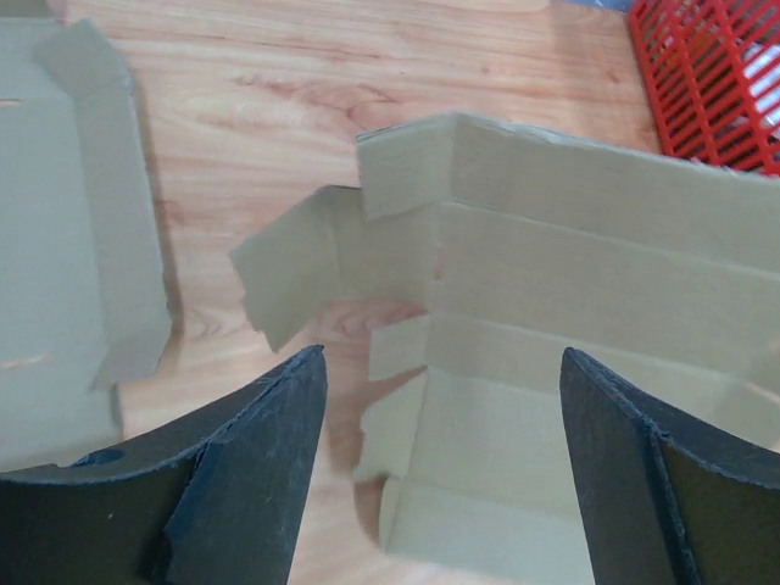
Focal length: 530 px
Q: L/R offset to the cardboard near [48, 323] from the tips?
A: 243 mm to the left
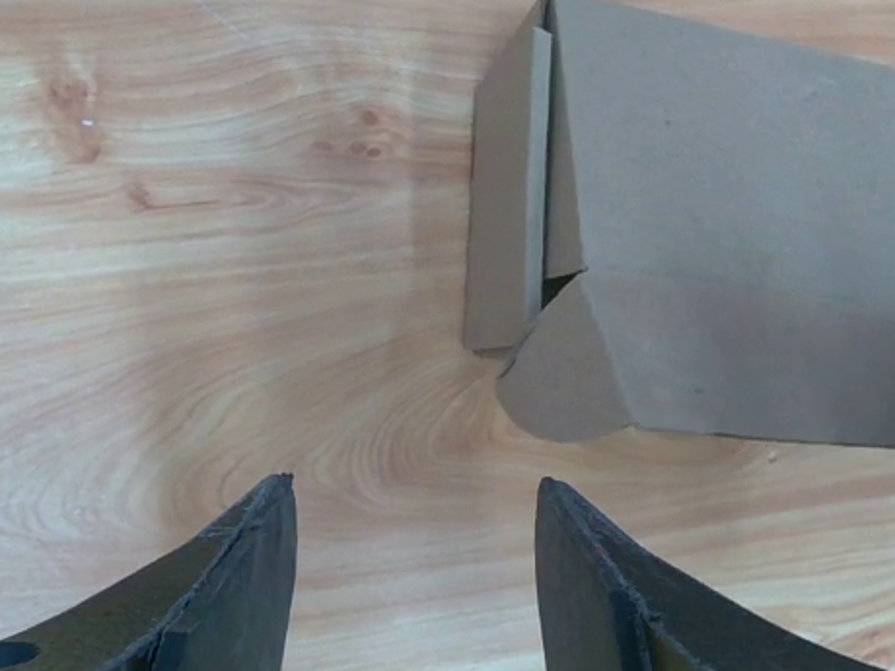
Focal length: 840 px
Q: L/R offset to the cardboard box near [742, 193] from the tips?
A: 93 mm to the right
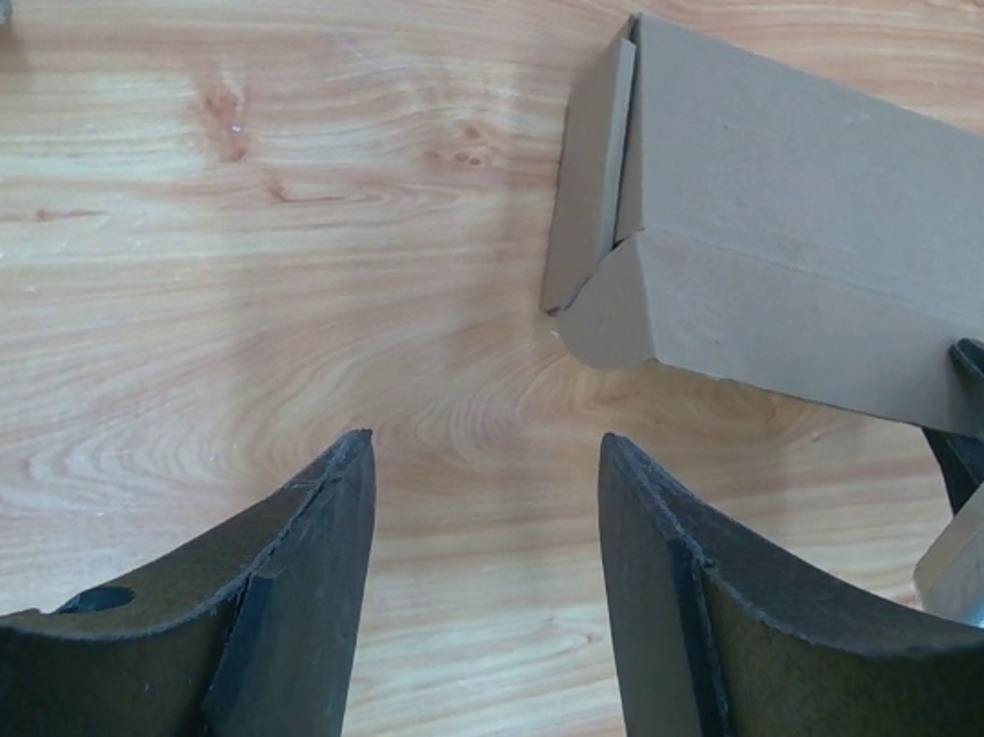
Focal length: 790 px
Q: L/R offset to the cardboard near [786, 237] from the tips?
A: 98 mm to the right
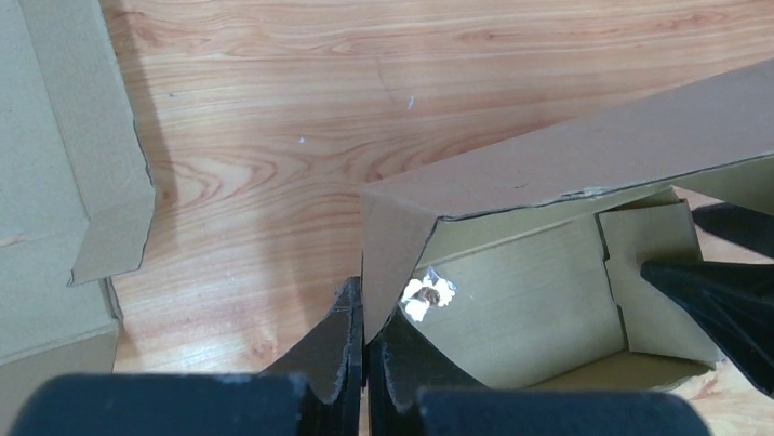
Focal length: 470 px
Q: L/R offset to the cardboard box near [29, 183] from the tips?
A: 163 mm to the left
